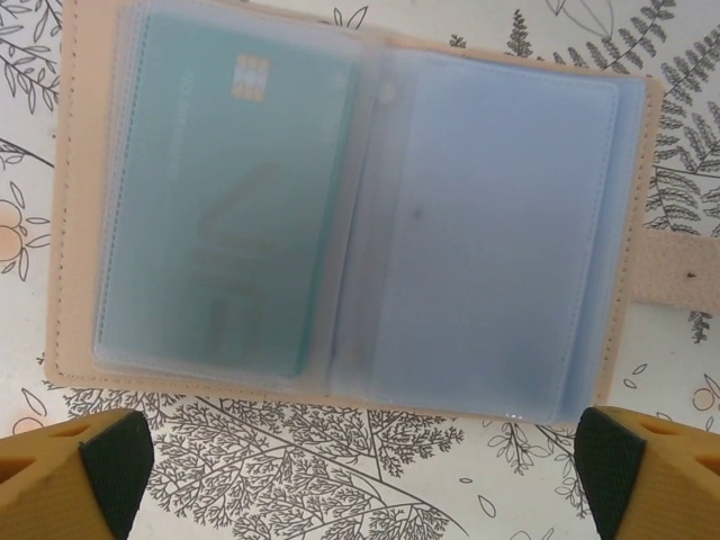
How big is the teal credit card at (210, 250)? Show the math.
Real size ~ 9.2 cm
Endpoints: (189, 370), (250, 32)
Size in the image = sqrt((250 - 189)**2 + (370 - 32)**2) = 343 px
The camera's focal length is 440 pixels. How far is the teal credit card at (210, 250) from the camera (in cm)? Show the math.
Distance from the camera = focal length * real size / size in the image = 440 * 9.2 / 343 = 11.8 cm
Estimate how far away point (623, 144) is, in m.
0.130
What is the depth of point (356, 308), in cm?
12.3
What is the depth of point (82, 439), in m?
0.076
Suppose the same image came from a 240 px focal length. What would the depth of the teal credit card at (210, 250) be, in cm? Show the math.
Distance from the camera = focal length * real size / size in the image = 240 * 9.2 / 343 = 6.4 cm
